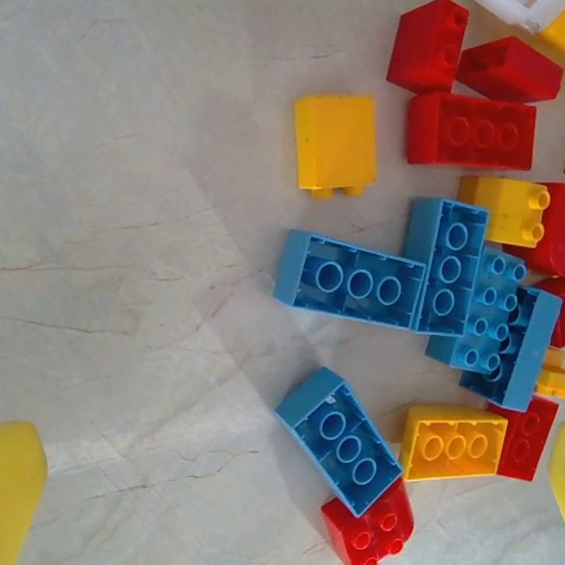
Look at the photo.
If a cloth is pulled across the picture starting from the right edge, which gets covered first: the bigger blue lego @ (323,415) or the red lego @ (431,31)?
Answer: the red lego
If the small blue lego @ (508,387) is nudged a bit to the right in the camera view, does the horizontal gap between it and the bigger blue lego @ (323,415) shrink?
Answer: no
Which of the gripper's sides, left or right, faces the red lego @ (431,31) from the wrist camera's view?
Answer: right
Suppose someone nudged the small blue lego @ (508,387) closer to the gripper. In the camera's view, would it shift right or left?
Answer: left
